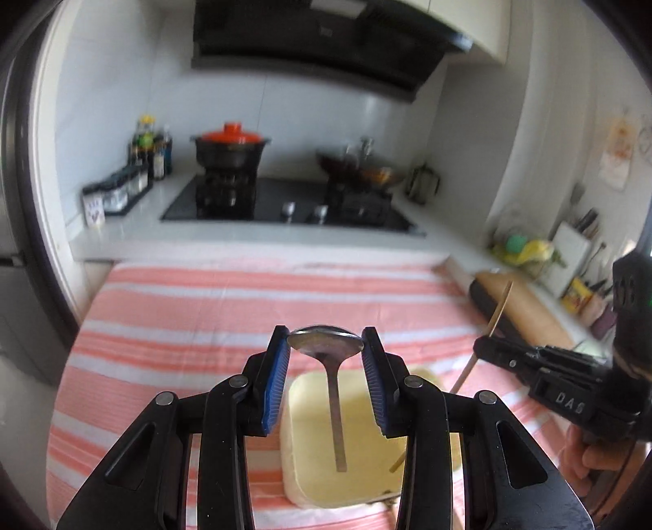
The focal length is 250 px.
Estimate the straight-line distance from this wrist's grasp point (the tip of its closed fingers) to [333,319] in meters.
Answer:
0.327

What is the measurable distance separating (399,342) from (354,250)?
0.242m

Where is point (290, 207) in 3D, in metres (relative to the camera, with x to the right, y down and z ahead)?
(-0.086, -0.161, 0.631)

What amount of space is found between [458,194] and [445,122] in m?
0.362

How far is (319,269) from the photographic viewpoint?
572 mm

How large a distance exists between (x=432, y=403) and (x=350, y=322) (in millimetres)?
392

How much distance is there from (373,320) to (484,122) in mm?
864

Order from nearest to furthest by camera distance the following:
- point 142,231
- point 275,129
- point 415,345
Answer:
point 415,345 < point 142,231 < point 275,129

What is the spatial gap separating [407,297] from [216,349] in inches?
16.15

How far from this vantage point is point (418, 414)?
6.1cm

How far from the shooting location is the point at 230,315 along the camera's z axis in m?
0.406

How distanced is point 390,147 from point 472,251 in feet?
1.970

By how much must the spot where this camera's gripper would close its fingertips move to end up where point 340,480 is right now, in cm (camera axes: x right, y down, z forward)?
(1.9, 21.0, 8.6)

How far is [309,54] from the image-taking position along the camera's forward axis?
626 mm

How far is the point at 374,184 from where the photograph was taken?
0.709m

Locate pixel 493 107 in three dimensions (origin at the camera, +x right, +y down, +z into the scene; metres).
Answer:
(0.630, -0.602, 0.626)

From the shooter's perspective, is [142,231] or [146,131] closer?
[142,231]

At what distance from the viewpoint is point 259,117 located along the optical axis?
0.831 m

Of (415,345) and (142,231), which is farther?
(142,231)

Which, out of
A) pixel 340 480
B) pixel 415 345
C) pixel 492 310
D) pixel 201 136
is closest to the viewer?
pixel 340 480

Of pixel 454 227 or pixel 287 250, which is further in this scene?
pixel 454 227

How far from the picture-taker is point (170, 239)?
46.6cm

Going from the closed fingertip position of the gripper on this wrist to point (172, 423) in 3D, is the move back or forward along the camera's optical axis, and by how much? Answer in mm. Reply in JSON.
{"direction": "back", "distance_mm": 76}

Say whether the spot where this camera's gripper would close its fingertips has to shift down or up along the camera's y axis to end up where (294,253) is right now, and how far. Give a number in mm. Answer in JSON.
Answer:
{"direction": "up", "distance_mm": 70}

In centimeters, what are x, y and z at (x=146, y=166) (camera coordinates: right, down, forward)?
(-58.6, -34.0, 62.5)

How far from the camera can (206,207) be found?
60.7cm

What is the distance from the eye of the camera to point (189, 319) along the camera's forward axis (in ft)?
1.229
